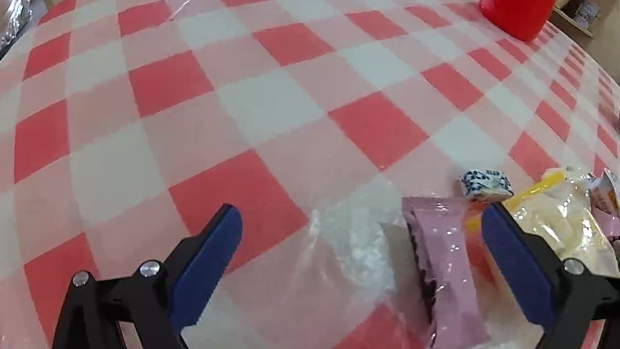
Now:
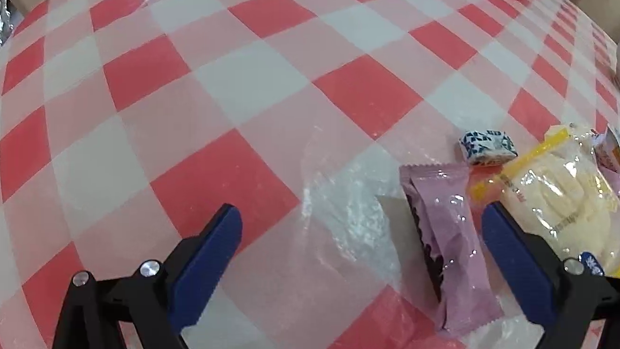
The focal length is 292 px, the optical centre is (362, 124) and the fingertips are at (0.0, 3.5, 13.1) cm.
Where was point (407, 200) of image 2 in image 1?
[407, 228]
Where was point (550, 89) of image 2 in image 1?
[551, 133]
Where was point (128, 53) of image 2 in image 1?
[154, 63]
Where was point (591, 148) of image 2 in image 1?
[586, 191]
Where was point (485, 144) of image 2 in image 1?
[483, 183]
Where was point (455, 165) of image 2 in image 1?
[454, 200]
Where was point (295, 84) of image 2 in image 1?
[311, 114]
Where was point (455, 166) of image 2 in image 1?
[454, 201]
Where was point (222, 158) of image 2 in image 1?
[239, 175]
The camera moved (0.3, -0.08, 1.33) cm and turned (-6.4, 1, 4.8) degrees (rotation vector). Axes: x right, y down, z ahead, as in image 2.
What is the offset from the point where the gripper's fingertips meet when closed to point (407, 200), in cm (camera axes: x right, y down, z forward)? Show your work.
In image 1: (407, 228)
Lens distortion: too large to triangulate
Depth by eye ~ 13.6 cm
Right of the camera = (x - centre x) * depth / focal length = (407 - 362) * 13.6 / 292 = 2.1 cm
Down from the camera = (y - centre y) * depth / focal length = (200 - 124) * 13.6 / 292 = 3.5 cm
From the fingertips = (right, down, depth) - fingertips = (2.1, 3.5, 13.6) - (0.0, 3.5, 13.1) = (2.1, 0.0, 0.5) cm
Between the fingers? maybe
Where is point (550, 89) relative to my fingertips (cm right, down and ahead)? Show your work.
In image 1: (551, 133)
Lens distortion: too large to triangulate
Depth by eye ~ 27.4 cm
Right of the camera ~ 20.8 cm
Down from the camera ~ -3.9 cm
From the fingertips = (right, down, depth) - fingertips = (20.8, -3.9, 27.4) - (0.0, 3.5, 13.1) = (20.8, -7.4, 14.3) cm
Between the fingers? no
